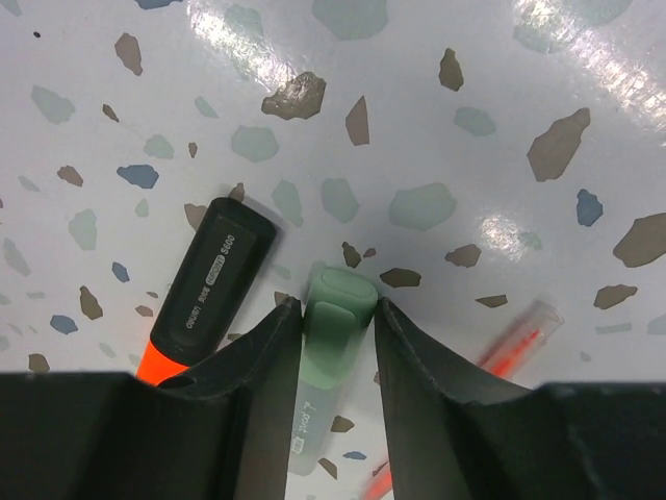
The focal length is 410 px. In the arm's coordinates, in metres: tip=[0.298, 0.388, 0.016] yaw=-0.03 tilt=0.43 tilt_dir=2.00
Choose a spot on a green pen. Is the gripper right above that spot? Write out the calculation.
Green pen: pixel (333, 359)
Where the gripper would land: (337, 305)
Error right in the image ~ 0.000 m
Error up in the image ~ -0.016 m
Image right, in the arm's axes = (cos(yaw), sin(yaw)) = (cos(-0.03), sin(-0.03)) = (1.000, -0.030)
Image up, in the arm's axes = (-sin(yaw), cos(yaw)) = (0.030, 1.000)
Move = error right * image right + error up * image up = 0.000 * (1.000, -0.030) + (-0.016) * (0.030, 1.000) = (0.000, -0.016) m
Target = tip + move = (0.298, 0.388) + (0.000, -0.016) = (0.298, 0.372) m
Distance to move = sqrt(0.000**2 + (-0.016)**2) = 0.016 m
Lined up (within 0.02 m)? 0.016 < 0.02, so yes
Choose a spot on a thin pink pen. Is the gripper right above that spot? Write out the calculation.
Thin pink pen: pixel (517, 342)
Where the gripper would land: (337, 305)
Error right in the image ~ 0.065 m
Error up in the image ~ -0.011 m
Image right, in the arm's axes = (cos(yaw), sin(yaw)) = (cos(-0.03), sin(-0.03)) = (1.000, -0.030)
Image up, in the arm's axes = (-sin(yaw), cos(yaw)) = (0.030, 1.000)
Move = error right * image right + error up * image up = 0.065 * (1.000, -0.030) + (-0.011) * (0.030, 1.000) = (0.065, -0.013) m
Target = tip + move = (0.298, 0.388) + (0.065, -0.013) = (0.363, 0.375) m
Distance to move = sqrt(0.065**2 + (-0.013)**2) = 0.066 m
Lined up (within 0.02 m)? 0.066 >= 0.02, so no
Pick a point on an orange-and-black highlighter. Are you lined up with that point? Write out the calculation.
Orange-and-black highlighter: pixel (209, 276)
Where the gripper would land: (337, 305)
Error right in the image ~ -0.044 m
Error up in the image ~ 0.013 m
Image right, in the arm's axes = (cos(yaw), sin(yaw)) = (cos(-0.03), sin(-0.03)) = (1.000, -0.030)
Image up, in the arm's axes = (-sin(yaw), cos(yaw)) = (0.030, 1.000)
Move = error right * image right + error up * image up = -0.044 * (1.000, -0.030) + 0.013 * (0.030, 1.000) = (-0.044, 0.014) m
Target = tip + move = (0.298, 0.388) + (-0.044, 0.014) = (0.254, 0.402) m
Distance to move = sqrt((-0.044)**2 + 0.014**2) = 0.046 m
Lined up (within 0.02 m)? 0.046 >= 0.02, so no
